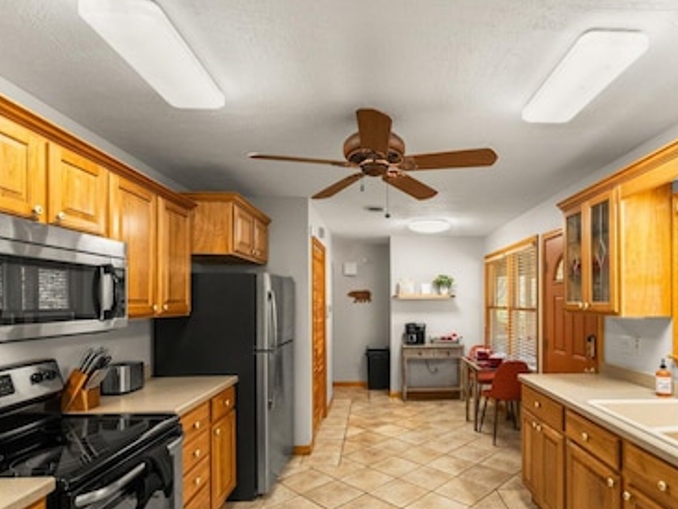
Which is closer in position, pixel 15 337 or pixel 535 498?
pixel 15 337

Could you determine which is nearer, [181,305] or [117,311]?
[117,311]

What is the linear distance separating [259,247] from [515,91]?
251 centimetres

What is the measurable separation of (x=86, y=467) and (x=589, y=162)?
134 inches

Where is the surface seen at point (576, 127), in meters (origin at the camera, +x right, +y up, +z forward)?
(1.41, 0.73, 2.40)

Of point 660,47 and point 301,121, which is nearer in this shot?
point 660,47

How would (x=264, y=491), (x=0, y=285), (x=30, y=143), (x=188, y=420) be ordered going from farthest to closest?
1. (x=264, y=491)
2. (x=188, y=420)
3. (x=30, y=143)
4. (x=0, y=285)

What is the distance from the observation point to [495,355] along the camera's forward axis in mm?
5153

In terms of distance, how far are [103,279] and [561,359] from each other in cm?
362

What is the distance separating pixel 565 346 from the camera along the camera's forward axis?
11.6ft

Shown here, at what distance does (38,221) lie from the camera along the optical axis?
1915 mm

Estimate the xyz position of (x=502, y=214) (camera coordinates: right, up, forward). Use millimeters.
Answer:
(1937, 427, 4717)

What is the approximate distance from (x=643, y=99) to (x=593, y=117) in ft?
0.85

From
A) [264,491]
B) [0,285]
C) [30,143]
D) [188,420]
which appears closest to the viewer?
[0,285]

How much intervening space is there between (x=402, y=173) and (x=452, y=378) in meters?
4.12

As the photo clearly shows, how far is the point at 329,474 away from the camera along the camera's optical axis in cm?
333

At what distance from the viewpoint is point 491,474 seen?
3127mm

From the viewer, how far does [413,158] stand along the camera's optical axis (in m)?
2.26

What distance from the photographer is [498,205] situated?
169 inches

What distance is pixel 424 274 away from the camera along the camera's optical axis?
20.4ft

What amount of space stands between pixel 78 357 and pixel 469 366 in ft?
14.1

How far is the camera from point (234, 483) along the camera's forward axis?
2898 mm

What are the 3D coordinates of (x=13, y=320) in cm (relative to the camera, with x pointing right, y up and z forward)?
(-116, -26, 167)
